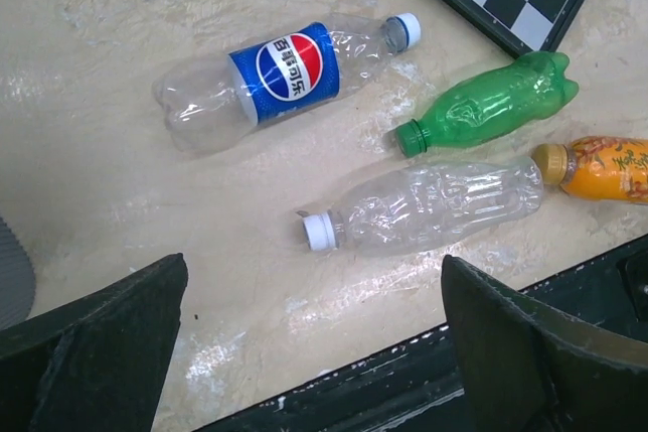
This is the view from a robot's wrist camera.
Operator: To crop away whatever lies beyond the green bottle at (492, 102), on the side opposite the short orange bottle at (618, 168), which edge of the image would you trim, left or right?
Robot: Left.
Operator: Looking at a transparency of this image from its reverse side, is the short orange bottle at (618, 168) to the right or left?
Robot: Left.
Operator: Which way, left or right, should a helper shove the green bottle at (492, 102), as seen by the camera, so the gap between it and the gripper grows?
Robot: Right.
